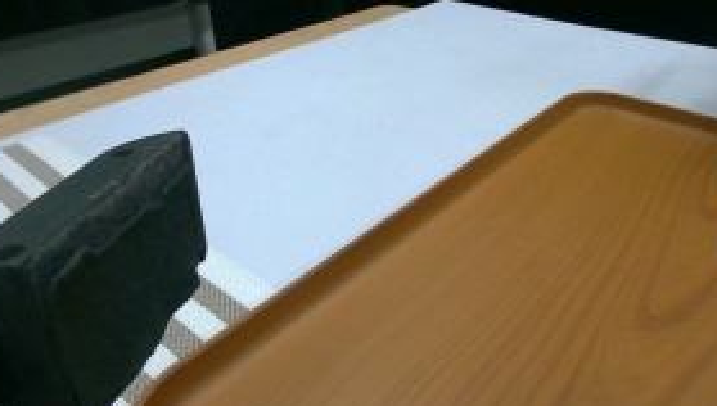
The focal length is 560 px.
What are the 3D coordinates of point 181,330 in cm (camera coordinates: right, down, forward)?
(-7.2, 5.2, 24.1)

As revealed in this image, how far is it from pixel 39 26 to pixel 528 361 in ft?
5.76

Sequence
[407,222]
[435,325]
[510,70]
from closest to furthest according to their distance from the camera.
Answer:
[435,325]
[407,222]
[510,70]

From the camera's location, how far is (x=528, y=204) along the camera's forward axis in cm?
30.0

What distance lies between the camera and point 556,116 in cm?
38.0

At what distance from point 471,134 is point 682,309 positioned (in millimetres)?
192

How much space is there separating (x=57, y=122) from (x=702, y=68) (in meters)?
0.54

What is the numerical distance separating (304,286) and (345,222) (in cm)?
6.7

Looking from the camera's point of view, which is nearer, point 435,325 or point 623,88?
point 435,325

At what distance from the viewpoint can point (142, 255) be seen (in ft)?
0.24

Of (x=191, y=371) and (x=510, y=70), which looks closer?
(x=191, y=371)

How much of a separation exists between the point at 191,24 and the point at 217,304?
1.81 metres

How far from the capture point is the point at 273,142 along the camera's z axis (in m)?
0.38

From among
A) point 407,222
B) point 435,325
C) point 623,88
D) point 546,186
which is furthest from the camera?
point 623,88

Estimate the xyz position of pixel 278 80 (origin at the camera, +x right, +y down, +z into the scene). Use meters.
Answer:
(-0.067, -0.105, 0.483)

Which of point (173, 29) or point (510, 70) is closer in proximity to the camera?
point (510, 70)

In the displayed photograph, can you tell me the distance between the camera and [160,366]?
0.741 feet

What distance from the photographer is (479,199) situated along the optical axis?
0.30 metres

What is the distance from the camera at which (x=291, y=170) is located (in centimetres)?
35.1

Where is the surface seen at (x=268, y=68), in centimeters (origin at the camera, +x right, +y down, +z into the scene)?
(-7.9, -12.2, 50.8)

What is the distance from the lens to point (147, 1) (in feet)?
5.76

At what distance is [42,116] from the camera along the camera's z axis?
44.8cm

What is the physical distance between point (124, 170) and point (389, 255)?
7.95 inches
